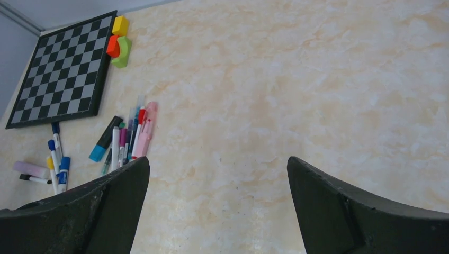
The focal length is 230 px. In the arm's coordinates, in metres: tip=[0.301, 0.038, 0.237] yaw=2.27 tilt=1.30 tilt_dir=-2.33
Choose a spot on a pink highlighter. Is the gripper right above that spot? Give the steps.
Pink highlighter: at (145, 136)
Going straight down, the gripper lands at: (273, 198)
Error right in the picture ~ -0.239 m
Error up in the picture ~ 0.125 m
Picture right, in the arm's axes = (cos(yaw), sin(yaw)) = (cos(2.27), sin(2.27)) = (-0.644, 0.765)
Picture up, in the arm's axes = (-sin(yaw), cos(yaw)) = (-0.765, -0.644)
Move = error right * picture right + error up * picture up = -0.239 * (-0.644, 0.765) + 0.125 * (-0.765, -0.644) = (0.058, -0.263) m
Target = tip + move = (0.301, 0.038) + (0.058, -0.263) = (0.359, -0.225) m
Length of the move = sqrt(0.058**2 + (-0.263)**2) = 0.269 m
Lined up (within 0.02 m)? 0.269 >= 0.02, so no
